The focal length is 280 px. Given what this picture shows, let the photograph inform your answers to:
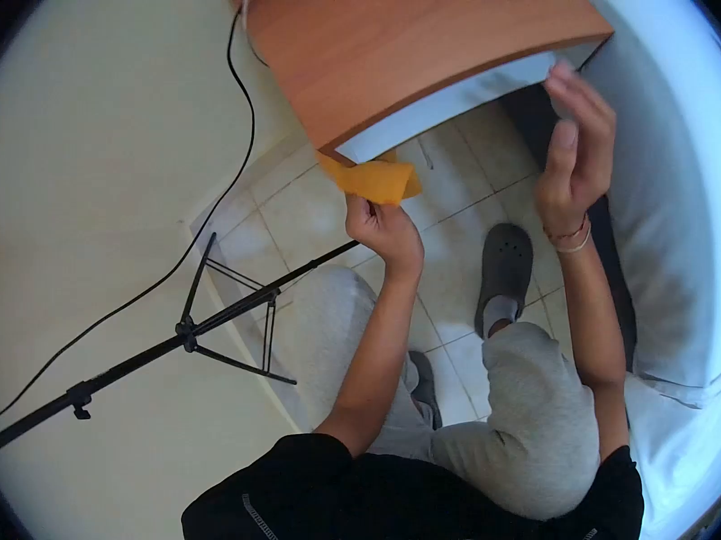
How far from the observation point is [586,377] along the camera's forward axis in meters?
0.254

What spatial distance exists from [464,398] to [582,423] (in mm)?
568

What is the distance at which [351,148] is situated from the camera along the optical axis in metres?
0.257

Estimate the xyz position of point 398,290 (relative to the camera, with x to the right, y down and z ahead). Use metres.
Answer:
(0.048, 0.026, 0.345)

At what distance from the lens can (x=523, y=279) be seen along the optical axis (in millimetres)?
565

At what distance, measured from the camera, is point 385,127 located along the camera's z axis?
0.808ft

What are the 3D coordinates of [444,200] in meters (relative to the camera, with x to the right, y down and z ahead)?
(0.206, -0.173, 0.646)

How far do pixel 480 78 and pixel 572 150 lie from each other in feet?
0.431

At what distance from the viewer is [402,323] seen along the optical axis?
1.183ft

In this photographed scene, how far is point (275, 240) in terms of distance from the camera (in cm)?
78.1

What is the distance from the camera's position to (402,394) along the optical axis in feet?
1.605

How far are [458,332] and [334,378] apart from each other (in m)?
0.399

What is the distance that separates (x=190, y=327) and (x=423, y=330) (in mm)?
558

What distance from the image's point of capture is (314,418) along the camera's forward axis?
429 mm

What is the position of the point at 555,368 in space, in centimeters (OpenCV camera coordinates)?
(22.7, 11.4, 24.9)

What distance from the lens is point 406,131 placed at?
0.804 ft

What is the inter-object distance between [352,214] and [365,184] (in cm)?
4.8
